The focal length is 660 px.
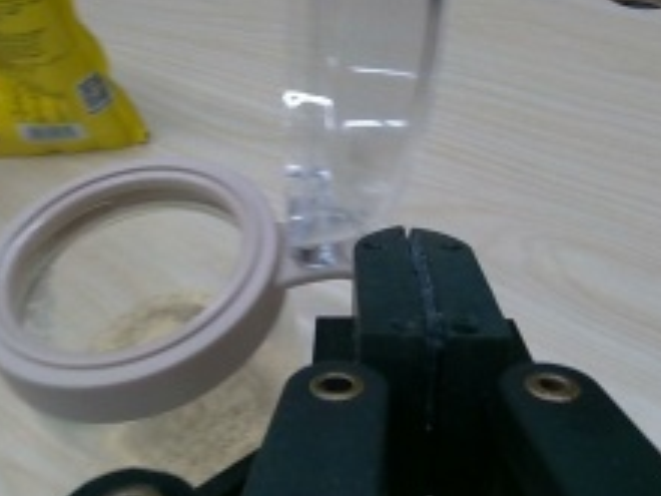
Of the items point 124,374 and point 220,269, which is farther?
point 220,269

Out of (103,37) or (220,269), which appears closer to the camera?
(220,269)

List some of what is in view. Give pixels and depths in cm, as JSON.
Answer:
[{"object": "open jar", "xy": [121, 287], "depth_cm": 28.8}]

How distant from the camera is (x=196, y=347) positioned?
14.8cm

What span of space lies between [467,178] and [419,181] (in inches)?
0.93

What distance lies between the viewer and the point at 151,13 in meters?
0.470

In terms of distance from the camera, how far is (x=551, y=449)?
0.062 metres

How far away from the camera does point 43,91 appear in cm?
32.6

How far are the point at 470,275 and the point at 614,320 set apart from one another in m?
0.183

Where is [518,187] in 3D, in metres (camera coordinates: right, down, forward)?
(0.090, -0.029, 0.310)

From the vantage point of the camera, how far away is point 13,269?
0.571 ft

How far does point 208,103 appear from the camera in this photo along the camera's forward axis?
382 mm

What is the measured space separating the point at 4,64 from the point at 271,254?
0.739 feet

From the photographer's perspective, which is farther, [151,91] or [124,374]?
[151,91]

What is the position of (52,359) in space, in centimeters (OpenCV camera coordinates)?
(-6.3, 2.5, 15.0)

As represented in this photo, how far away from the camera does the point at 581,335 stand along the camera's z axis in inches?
9.85

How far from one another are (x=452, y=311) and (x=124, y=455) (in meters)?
0.183

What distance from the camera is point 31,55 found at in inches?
12.12
